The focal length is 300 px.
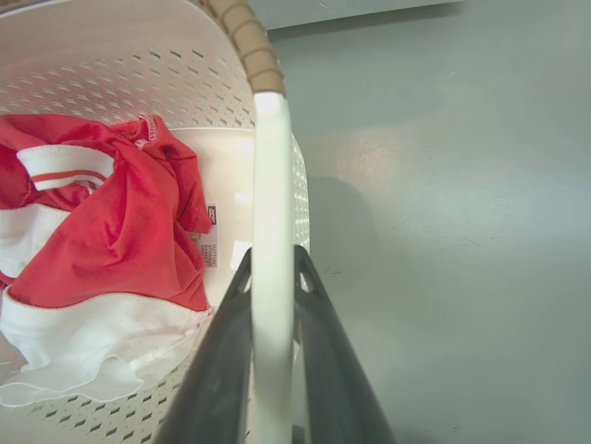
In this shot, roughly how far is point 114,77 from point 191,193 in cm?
8.3

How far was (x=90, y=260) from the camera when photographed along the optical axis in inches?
6.45

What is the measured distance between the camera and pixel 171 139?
0.650ft

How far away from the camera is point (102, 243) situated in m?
0.167

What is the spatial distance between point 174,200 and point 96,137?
0.180 feet

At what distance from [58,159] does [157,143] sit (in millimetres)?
53

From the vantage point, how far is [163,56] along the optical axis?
167mm

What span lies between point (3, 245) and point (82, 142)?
0.078 m

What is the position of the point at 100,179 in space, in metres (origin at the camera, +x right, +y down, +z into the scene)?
(-0.114, -0.025, 0.176)

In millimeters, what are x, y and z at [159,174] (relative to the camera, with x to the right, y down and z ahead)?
(-82, -29, 183)

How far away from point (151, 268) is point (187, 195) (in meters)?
0.061

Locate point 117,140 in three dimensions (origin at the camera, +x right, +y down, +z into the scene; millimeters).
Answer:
(-102, -47, 174)

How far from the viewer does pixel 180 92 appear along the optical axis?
19.2cm

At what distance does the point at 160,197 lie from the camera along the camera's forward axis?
17.9 centimetres

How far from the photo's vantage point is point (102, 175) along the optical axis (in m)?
0.176

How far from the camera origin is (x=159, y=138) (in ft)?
0.626

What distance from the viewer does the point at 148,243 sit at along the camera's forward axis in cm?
17.5

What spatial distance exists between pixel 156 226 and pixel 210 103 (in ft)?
0.281
